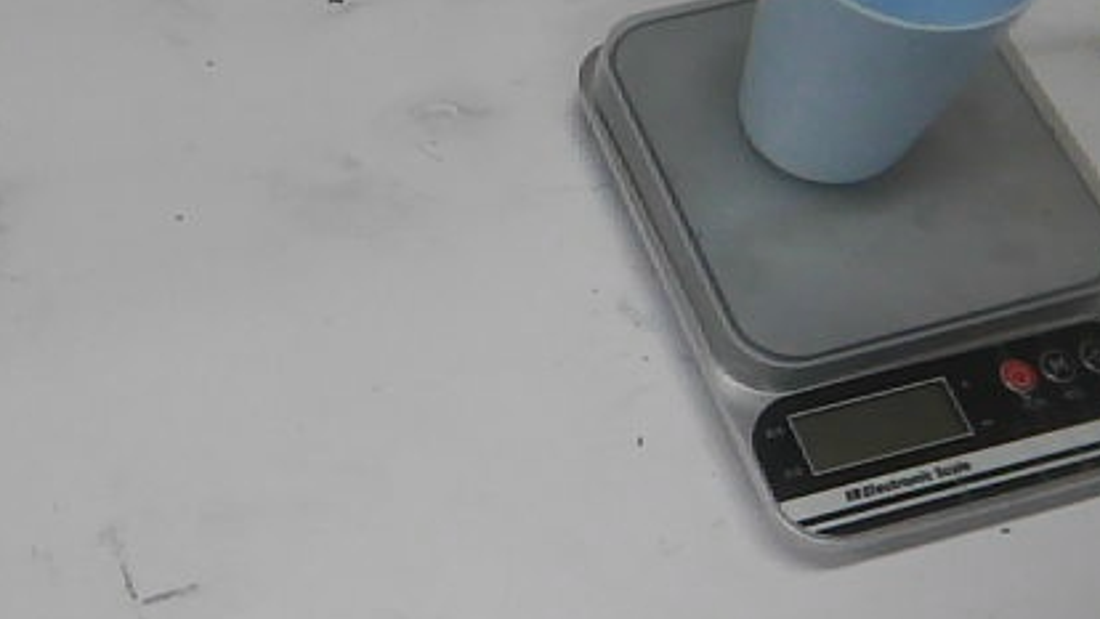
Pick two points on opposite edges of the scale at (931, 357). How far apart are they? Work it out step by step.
True size ≈ 14.5 cm
Edges: (689, 337), (1082, 161)
Size in the image = √((1082 - 689)² + (337 - 161)²) = 431 px
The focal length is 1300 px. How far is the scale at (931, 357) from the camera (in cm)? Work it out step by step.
Distance = focal length · true size / size in the image = 1300 · 14.5 / 431 = 43.7 cm
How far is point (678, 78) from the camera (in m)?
0.44
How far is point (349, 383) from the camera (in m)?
0.43
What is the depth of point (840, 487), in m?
0.39
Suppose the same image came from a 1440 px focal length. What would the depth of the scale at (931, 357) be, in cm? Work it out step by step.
Distance = focal length · true size / size in the image = 1440 · 14.5 / 431 = 48.4 cm
